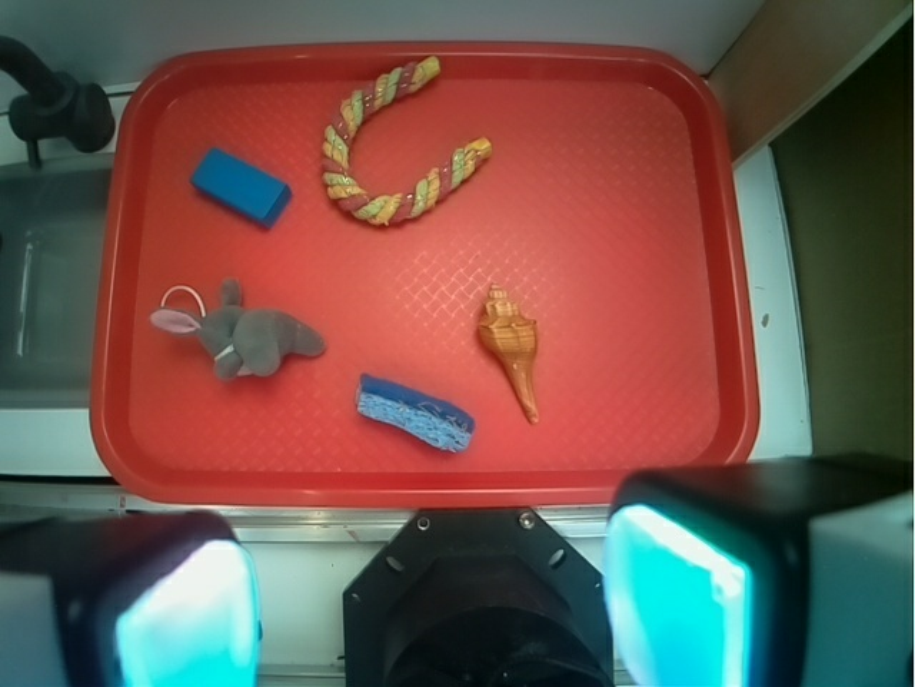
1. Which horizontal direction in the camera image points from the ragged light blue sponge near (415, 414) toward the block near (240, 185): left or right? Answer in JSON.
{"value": "left"}
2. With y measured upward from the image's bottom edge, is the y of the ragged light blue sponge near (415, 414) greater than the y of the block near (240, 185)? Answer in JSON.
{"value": "no"}
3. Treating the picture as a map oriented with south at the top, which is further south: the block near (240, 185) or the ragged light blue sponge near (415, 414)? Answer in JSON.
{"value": "the block"}
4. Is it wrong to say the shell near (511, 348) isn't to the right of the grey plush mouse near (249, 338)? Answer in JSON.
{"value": "yes"}
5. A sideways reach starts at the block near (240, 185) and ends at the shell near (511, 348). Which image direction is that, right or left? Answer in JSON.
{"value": "right"}
